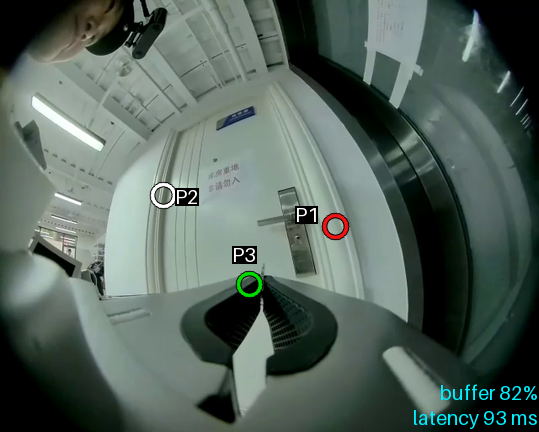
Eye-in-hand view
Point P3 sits 8.9 centimeters from the camera.
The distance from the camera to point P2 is 72.1 centimeters.
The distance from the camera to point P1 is 38.2 centimeters.
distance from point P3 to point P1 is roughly 37.2 centimeters
